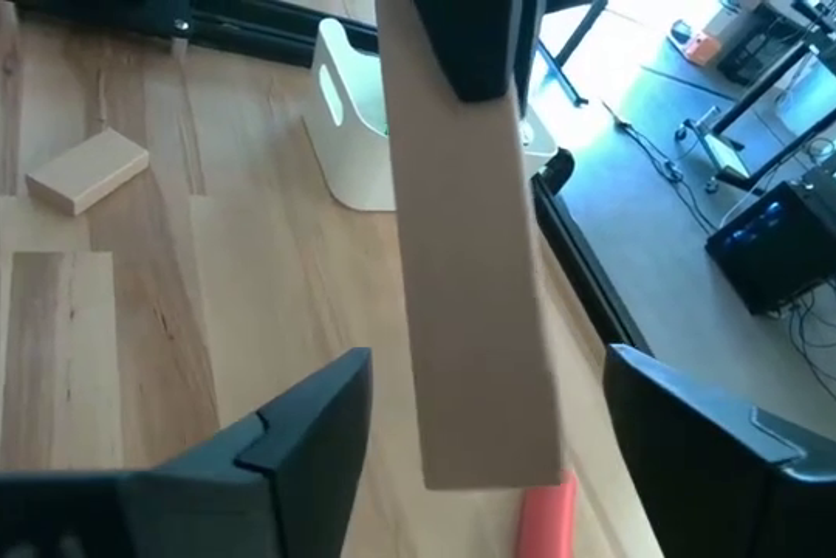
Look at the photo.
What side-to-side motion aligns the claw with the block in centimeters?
left 0.6 cm
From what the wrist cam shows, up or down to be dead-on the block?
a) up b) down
a
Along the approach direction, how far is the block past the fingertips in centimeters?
0.6 cm
